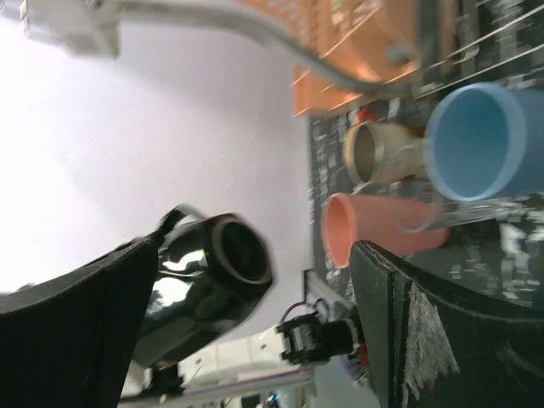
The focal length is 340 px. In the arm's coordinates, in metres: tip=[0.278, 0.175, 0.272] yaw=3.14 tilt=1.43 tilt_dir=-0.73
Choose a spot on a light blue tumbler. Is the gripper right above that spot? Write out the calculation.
Light blue tumbler: at (484, 152)
Going straight down, the gripper lands: right of the picture
Gap right in the picture: about -0.079 m
Gap up in the picture: about 0.043 m
Picture right, in the arm's axes = (cos(yaw), sin(yaw)) = (cos(3.14), sin(3.14)) = (-1.000, 0.002)
Picture up, in the arm's axes = (-sin(yaw), cos(yaw)) = (-0.002, -1.000)
Move = gap right * picture right + gap up * picture up = -0.079 * (-1.000, 0.002) + 0.043 * (-0.002, -1.000) = (0.079, -0.043) m
New position = tip + move = (0.278, 0.175) + (0.079, -0.043) = (0.357, 0.132) m
Length of the move = sqrt(0.079^2 + (-0.043)^2) = 0.090 m
Lined up (within 0.02 m)? 0.090 >= 0.02, so no
